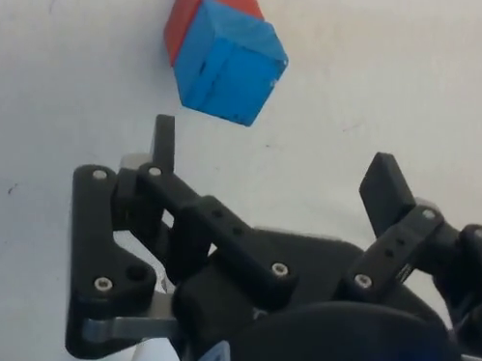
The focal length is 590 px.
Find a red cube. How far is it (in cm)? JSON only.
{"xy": [177, 24], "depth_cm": 39.2}
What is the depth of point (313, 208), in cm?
57.0
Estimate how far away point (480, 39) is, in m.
0.463
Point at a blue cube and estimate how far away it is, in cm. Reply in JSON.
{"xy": [231, 62], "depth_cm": 33.9}
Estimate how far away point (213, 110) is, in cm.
36.2
